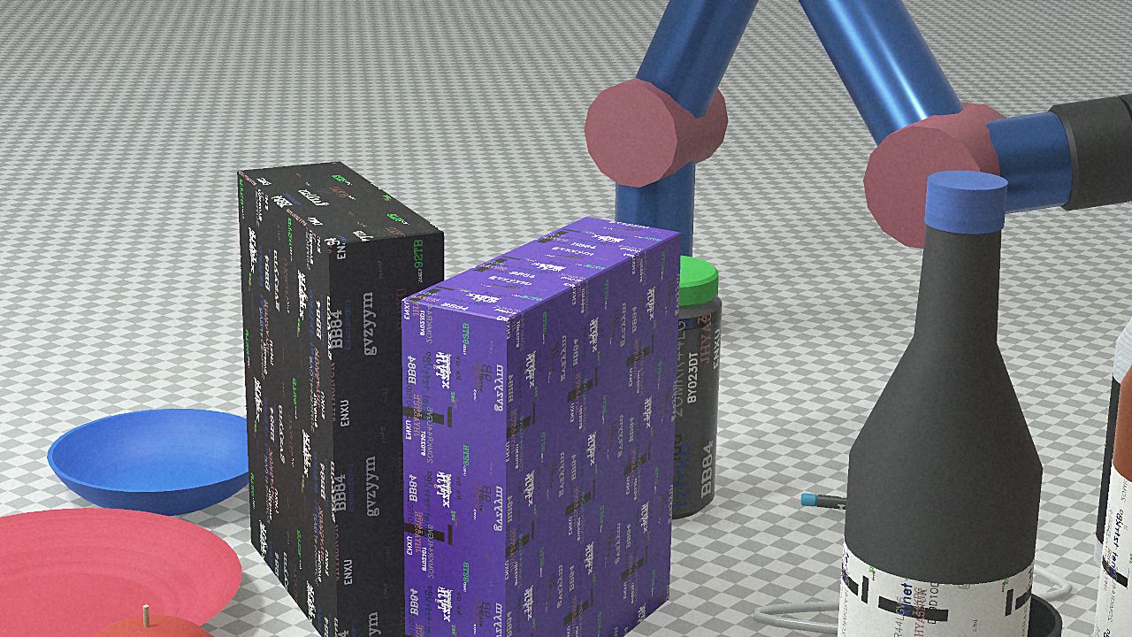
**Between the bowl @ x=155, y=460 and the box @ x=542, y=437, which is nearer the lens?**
It looks like the box is nearer.

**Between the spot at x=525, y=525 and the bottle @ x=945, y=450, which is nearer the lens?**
It looks like the bottle @ x=945, y=450 is nearer.

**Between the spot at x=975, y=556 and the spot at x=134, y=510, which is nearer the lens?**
It looks like the spot at x=975, y=556 is nearer.

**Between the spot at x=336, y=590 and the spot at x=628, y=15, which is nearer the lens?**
It looks like the spot at x=336, y=590 is nearer.

